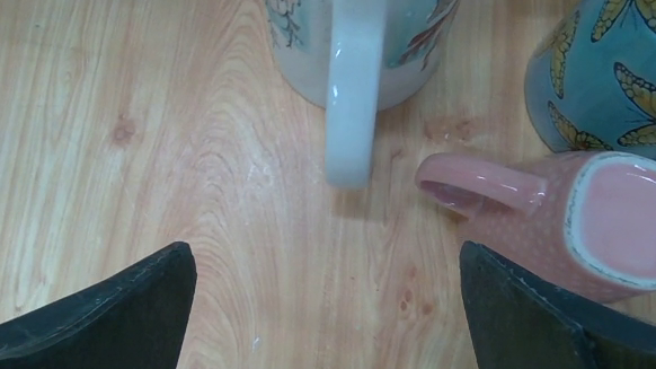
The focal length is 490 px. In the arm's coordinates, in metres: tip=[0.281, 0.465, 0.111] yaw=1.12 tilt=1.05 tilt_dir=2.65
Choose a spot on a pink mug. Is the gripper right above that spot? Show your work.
Pink mug: at (587, 214)
Where the gripper would land: (307, 268)
Error right in the image ≈ 0.090 m
Error up in the image ≈ 0.014 m
Image right, in the arm's axes = (cos(yaw), sin(yaw)) = (cos(1.12), sin(1.12)) = (0.436, 0.900)
Image up, in the arm's axes = (-sin(yaw), cos(yaw)) = (-0.900, 0.436)
Move = error right · image right + error up · image up = 0.090 · (0.436, 0.900) + 0.014 · (-0.900, 0.436) = (0.027, 0.087) m
Goal = tip + move = (0.281, 0.465) + (0.027, 0.087) = (0.308, 0.552) m
Distance to move = √(0.027² + 0.087²) = 0.091 m
Lined up (within 0.02 m)? 0.091 ≥ 0.02, so no
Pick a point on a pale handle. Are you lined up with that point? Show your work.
Pale handle: at (358, 31)
Where the gripper would land: (307, 268)
Error right in the image ≈ 0.013 m
Error up in the image ≈ 0.066 m
Image right, in the arm's axes = (cos(yaw), sin(yaw)) = (cos(1.12), sin(1.12)) = (0.436, 0.900)
Image up, in the arm's axes = (-sin(yaw), cos(yaw)) = (-0.900, 0.436)
Move = error right · image right + error up · image up = 0.013 · (0.436, 0.900) + 0.066 · (-0.900, 0.436) = (-0.054, 0.040) m
Goal = tip + move = (0.281, 0.465) + (-0.054, 0.040) = (0.227, 0.505) m
Distance to move = √((-0.054)² + 0.040²) = 0.067 m
Lined up (within 0.02 m)? 0.067 ≥ 0.02, so no
